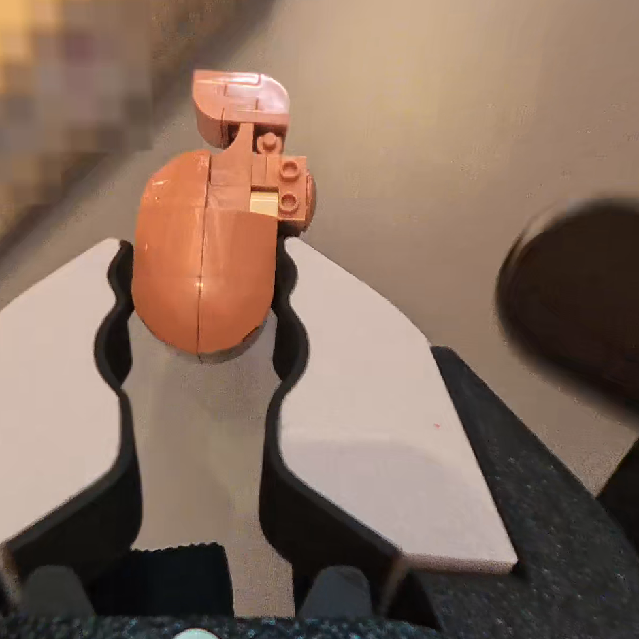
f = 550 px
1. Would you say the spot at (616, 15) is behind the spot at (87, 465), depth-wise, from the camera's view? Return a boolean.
True
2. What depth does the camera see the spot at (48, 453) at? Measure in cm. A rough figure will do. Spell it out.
Seven centimetres
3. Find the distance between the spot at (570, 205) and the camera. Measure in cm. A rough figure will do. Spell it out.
Twenty-one centimetres
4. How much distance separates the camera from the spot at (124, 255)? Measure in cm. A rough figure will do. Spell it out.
Eleven centimetres
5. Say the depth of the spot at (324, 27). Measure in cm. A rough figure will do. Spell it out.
Twenty-one centimetres
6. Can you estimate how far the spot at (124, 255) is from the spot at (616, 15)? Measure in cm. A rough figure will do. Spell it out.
Nineteen centimetres
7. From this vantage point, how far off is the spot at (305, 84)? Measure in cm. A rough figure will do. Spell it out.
Twenty-one centimetres
